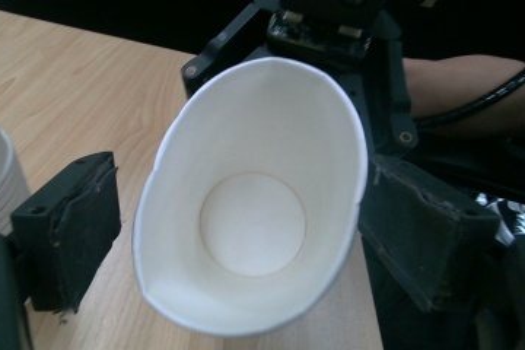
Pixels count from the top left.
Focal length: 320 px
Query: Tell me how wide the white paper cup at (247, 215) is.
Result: 7.0cm
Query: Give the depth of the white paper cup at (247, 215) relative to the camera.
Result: 13.6cm
